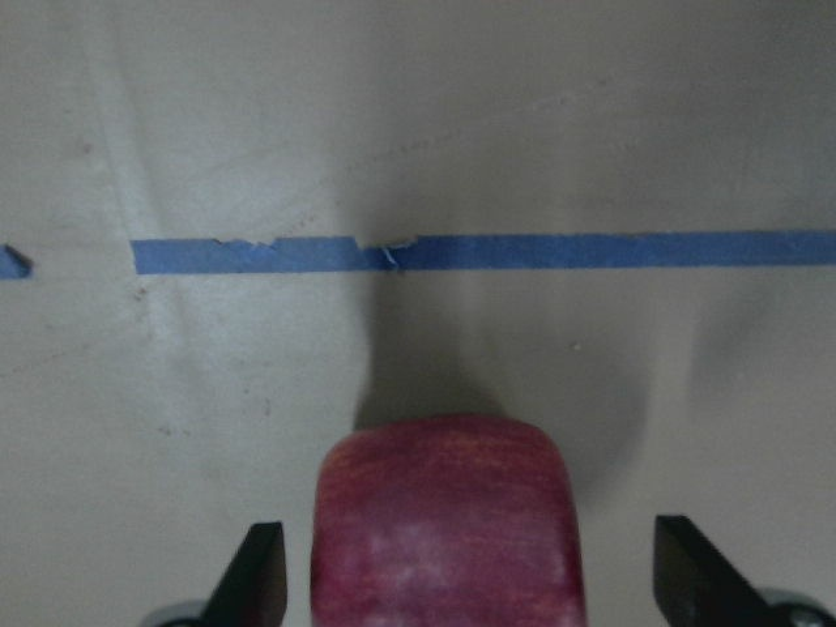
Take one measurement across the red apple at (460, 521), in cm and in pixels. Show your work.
Physical span: about 6.2 cm
Opposite edges: (315, 521), (575, 521)
Apparent span = 575 - 315 = 260 px
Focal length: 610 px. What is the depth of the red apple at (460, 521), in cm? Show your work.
Distance from the camera = focal length * physical span / apparent span = 610 * 6.2 / 260 = 14.5 cm
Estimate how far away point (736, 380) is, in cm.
17.6
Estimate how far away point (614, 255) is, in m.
0.158
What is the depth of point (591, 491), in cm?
19.7
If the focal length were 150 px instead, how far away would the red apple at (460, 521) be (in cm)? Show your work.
Distance from the camera = focal length * physical span / apparent span = 150 * 6.2 / 260 = 3.6 cm
